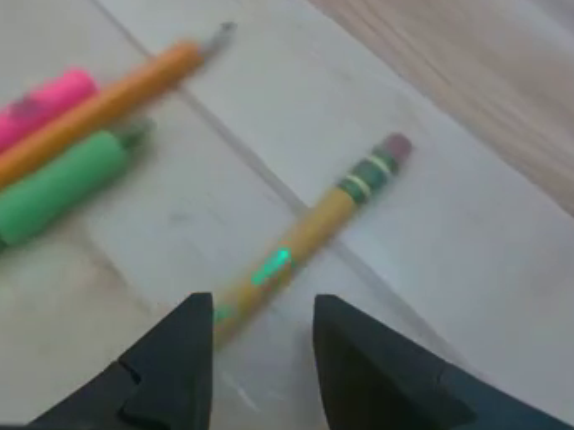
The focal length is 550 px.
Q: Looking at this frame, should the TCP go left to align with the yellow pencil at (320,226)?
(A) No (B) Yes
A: (A)
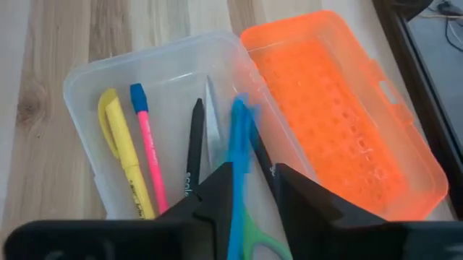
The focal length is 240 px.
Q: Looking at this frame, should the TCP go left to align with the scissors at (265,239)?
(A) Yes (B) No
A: (B)
